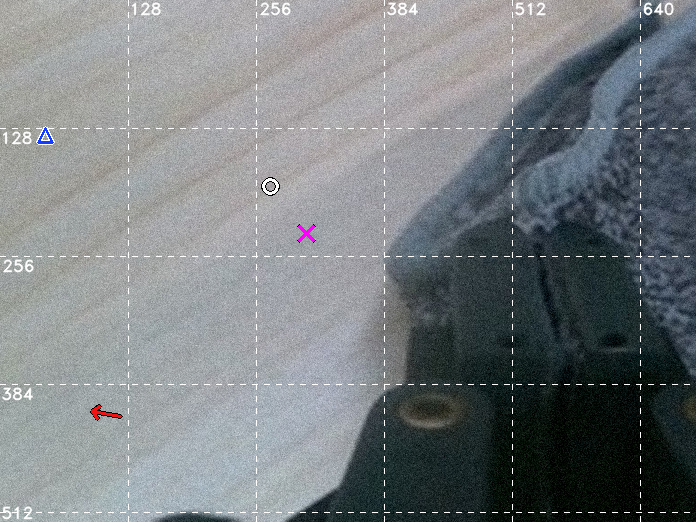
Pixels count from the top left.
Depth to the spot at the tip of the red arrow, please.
13.6 cm
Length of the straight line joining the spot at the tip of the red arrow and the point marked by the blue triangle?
5.4 cm
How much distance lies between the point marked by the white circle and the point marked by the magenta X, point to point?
1.2 cm
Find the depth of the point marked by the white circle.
15.5 cm
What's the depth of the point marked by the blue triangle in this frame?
15.6 cm
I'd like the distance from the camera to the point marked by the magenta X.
15.1 cm
